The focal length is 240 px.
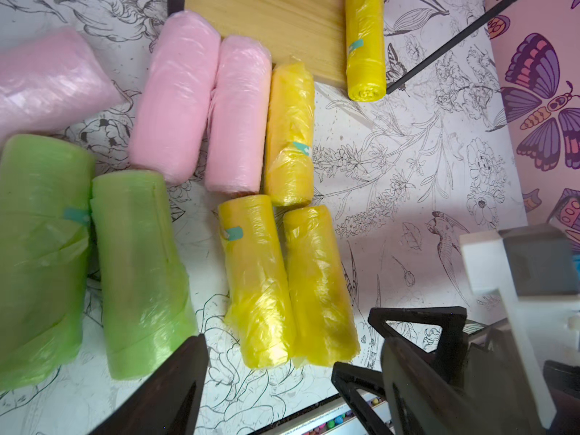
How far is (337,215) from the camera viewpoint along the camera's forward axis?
0.308m

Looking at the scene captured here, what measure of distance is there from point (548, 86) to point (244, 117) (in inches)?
27.59

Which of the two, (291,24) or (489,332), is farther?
(291,24)

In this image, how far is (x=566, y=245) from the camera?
11.6 cm

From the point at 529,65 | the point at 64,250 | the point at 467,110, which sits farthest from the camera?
the point at 529,65

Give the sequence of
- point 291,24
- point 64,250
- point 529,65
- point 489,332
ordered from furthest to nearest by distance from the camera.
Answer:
1. point 529,65
2. point 291,24
3. point 489,332
4. point 64,250

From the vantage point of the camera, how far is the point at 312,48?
31.5 centimetres

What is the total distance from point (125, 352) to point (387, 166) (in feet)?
1.164

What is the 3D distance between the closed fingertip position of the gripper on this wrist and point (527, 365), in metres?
0.128

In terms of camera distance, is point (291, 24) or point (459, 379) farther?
point (291, 24)

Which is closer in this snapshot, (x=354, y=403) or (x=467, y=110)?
(x=354, y=403)

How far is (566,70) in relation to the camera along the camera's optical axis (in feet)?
1.607

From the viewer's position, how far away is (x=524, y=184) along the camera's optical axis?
56.1cm

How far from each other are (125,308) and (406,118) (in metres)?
0.434

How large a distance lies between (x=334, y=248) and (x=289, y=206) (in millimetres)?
61

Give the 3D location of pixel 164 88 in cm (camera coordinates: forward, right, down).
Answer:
(20.1, -10.2, -9.9)

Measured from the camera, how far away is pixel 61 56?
0.171 metres

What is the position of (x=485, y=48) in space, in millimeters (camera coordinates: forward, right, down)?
(555, 462, -373)

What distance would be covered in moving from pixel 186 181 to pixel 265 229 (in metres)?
0.091

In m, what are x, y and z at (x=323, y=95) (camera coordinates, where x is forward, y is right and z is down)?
(0.327, 0.046, -0.155)

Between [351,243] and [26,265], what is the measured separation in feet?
0.934

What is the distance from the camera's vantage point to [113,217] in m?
0.172

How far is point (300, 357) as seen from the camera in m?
0.223

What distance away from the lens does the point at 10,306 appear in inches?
5.66

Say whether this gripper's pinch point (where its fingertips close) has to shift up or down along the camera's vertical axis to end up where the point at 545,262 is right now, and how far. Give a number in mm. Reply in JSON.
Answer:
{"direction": "up", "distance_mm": 28}

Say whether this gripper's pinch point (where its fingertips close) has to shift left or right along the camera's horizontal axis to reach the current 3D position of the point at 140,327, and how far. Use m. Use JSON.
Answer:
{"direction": "left", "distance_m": 0.103}

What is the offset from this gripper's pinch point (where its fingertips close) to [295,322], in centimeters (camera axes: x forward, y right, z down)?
(13.0, 0.3, 4.1)
